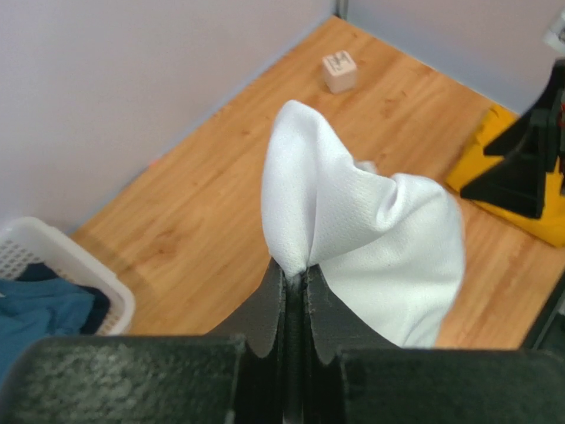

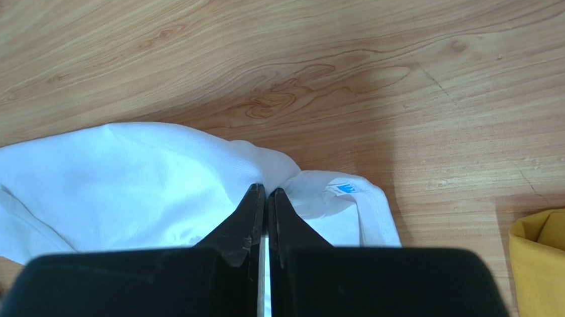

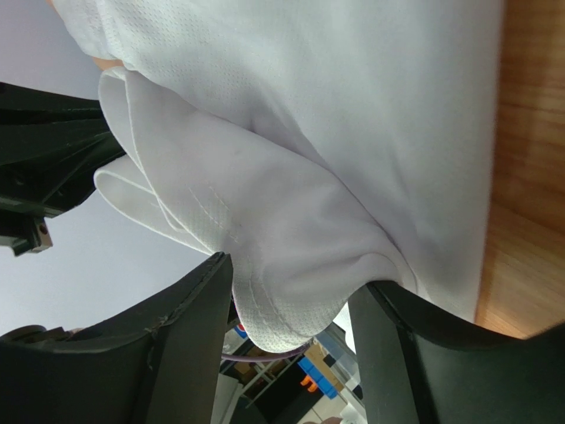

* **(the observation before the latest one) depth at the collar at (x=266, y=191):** 140 millimeters
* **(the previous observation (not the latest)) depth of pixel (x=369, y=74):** 232 millimeters
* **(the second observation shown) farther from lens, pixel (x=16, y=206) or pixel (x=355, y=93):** pixel (x=16, y=206)
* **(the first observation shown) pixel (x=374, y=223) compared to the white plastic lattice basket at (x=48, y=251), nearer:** pixel (x=374, y=223)
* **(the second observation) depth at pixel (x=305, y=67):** 245 millimeters
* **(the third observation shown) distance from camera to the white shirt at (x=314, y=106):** 108 millimeters
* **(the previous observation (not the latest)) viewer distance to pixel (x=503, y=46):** 203 millimeters
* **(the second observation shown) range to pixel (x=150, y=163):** 314 millimeters
